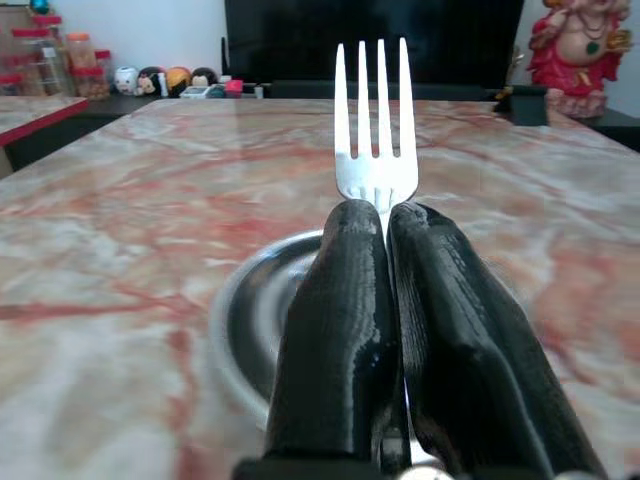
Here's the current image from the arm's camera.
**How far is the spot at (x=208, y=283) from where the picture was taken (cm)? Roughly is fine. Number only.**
30

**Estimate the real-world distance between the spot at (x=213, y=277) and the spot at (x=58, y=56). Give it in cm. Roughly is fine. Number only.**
154

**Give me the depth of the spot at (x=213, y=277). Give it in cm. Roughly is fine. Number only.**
31

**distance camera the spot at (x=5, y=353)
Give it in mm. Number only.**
242

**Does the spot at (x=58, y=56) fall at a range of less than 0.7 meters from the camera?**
No.

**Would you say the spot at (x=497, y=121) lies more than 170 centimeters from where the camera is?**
No.

